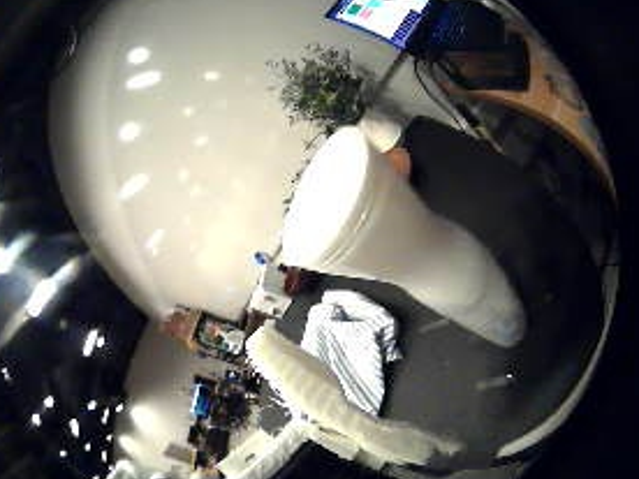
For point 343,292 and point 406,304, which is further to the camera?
point 343,292

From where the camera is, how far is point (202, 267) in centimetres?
135.0

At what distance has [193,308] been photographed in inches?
81.34

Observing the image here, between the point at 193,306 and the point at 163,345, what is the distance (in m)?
4.857

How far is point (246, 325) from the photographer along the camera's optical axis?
5.291 ft

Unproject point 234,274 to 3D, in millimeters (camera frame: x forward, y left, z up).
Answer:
(1385, 722, -300)

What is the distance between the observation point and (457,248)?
0.214 feet

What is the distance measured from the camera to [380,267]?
5.7 centimetres

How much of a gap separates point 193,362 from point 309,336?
6617 millimetres

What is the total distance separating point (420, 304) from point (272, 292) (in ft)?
2.232

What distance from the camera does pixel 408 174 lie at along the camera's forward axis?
36.7cm

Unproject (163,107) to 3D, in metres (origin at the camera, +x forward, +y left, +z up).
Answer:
(0.524, 0.757, 0.686)

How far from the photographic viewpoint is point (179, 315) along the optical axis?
6.181 ft

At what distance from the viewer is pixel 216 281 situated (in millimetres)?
1484

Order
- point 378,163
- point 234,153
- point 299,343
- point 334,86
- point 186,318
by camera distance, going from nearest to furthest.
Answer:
point 378,163
point 334,86
point 299,343
point 234,153
point 186,318

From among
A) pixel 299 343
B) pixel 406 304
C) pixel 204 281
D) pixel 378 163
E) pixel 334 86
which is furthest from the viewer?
pixel 204 281

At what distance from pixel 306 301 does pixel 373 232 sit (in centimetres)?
69.1

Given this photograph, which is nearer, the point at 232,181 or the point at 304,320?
the point at 304,320

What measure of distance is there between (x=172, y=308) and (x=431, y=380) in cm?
357.0

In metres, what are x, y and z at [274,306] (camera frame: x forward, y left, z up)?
(0.829, 0.222, -0.340)

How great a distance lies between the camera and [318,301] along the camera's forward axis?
59.9 centimetres

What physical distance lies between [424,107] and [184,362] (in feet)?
24.477

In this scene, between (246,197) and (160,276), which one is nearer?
(246,197)
